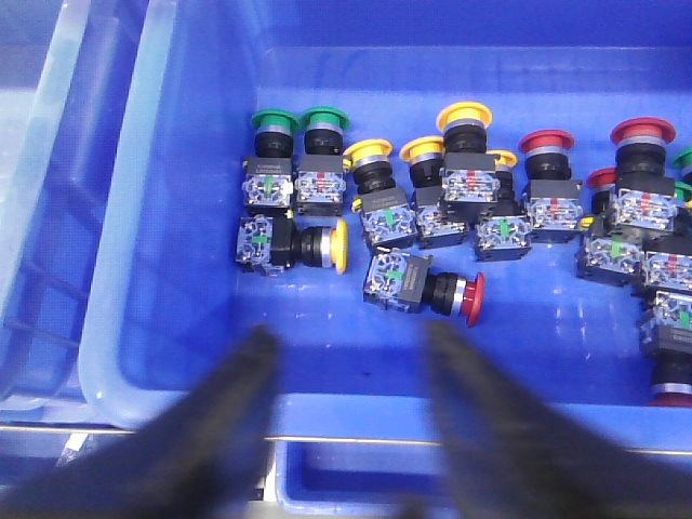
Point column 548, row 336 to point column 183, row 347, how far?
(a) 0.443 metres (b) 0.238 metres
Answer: b
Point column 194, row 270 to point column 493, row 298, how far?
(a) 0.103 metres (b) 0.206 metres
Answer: b
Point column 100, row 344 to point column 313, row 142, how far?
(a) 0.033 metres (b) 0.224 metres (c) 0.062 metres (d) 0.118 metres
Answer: b
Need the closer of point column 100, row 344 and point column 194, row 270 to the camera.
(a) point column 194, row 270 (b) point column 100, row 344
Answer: b
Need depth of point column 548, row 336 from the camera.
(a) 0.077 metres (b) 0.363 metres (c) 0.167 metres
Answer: b
